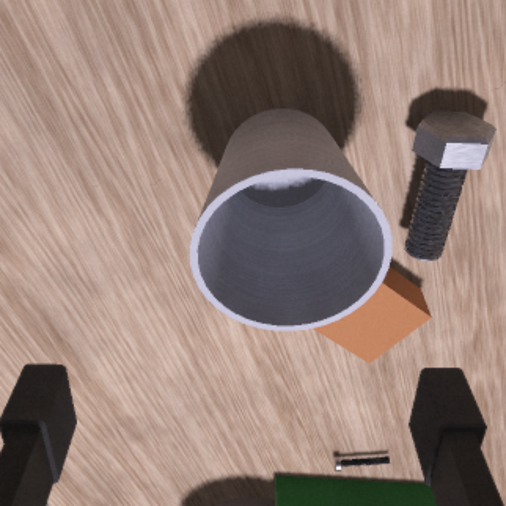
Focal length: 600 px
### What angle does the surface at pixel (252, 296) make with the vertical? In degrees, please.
9 degrees

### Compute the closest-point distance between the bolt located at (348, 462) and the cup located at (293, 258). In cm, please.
21.4 cm

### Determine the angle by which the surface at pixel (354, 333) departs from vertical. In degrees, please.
90 degrees

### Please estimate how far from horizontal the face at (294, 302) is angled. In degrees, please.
81 degrees

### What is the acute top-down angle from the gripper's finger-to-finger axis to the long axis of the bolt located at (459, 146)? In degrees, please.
88 degrees

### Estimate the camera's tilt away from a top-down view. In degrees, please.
37 degrees

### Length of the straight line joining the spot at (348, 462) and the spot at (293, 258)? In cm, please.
22.2 cm

